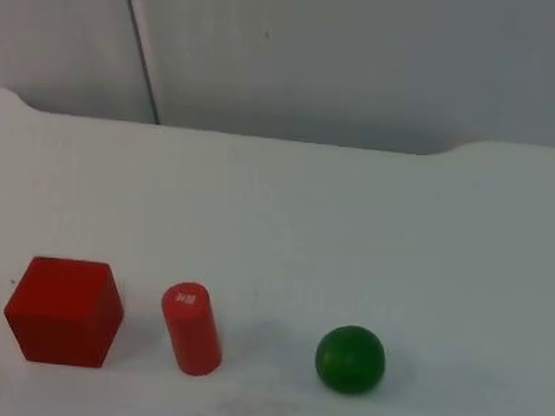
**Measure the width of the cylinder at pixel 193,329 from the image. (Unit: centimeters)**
2.8 centimeters

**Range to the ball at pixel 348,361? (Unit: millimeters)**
524 millimeters

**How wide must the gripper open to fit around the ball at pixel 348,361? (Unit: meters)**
0.044 meters

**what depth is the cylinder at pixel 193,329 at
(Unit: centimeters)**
51.9 centimeters

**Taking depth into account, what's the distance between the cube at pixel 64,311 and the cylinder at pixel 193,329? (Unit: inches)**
3.1 inches

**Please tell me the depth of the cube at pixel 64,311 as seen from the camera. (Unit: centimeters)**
52.1 centimeters

